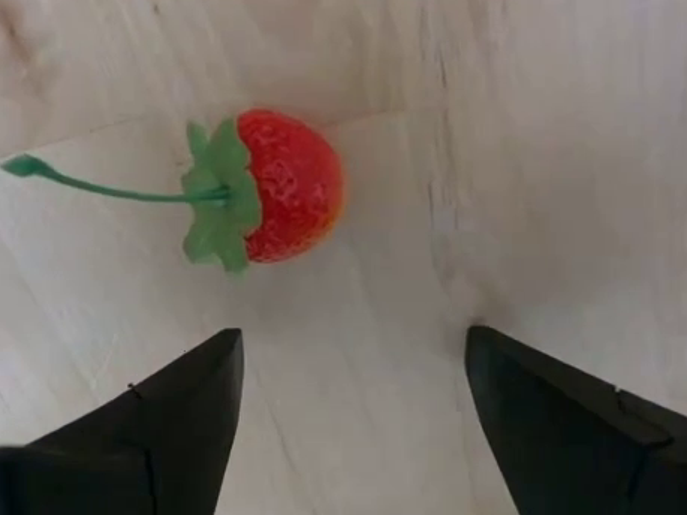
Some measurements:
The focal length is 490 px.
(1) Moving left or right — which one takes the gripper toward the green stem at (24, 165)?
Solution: left
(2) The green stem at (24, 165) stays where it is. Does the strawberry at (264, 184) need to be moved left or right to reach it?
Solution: left
